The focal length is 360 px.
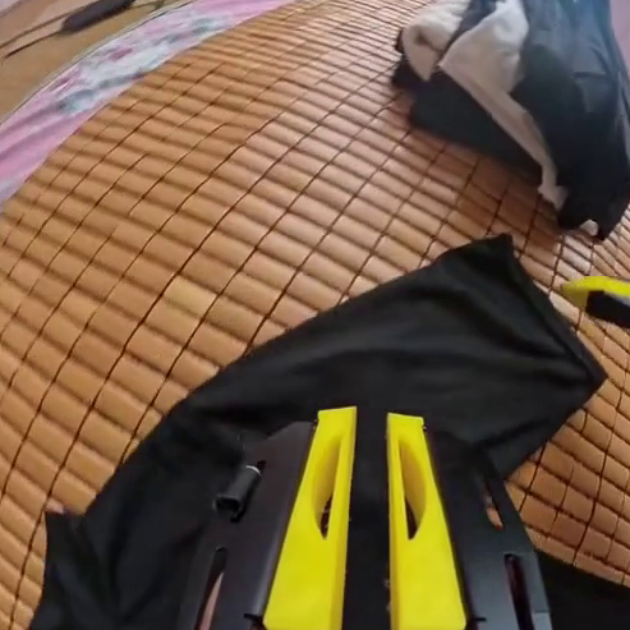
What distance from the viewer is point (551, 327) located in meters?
0.29

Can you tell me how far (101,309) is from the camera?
0.902 ft

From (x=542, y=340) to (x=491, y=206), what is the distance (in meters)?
0.16

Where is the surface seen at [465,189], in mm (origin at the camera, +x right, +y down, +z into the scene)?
(157, -144, 368)

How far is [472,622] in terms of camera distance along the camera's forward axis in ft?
0.15

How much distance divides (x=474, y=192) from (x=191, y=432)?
1.190ft

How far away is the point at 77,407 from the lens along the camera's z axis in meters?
0.24

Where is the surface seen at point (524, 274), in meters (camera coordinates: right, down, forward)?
(0.196, -0.048, 0.310)

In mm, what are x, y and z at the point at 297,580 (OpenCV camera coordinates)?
(-5, 52, 59)

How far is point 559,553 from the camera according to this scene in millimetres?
214

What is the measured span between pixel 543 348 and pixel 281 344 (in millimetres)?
227

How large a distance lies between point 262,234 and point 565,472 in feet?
1.12

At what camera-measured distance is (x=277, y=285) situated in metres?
0.30

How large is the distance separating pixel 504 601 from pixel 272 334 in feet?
0.81

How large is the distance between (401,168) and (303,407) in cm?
27.0

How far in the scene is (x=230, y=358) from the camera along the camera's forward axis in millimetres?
270

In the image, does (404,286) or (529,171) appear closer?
(404,286)

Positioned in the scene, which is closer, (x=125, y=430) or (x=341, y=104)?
(x=125, y=430)

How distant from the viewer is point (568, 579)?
200mm

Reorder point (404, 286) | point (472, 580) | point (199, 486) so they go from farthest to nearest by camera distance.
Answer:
point (404, 286), point (199, 486), point (472, 580)

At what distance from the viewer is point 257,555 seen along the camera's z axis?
6.5 centimetres

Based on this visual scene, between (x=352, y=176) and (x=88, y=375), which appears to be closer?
(x=88, y=375)

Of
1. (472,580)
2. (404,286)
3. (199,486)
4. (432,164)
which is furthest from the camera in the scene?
(432,164)
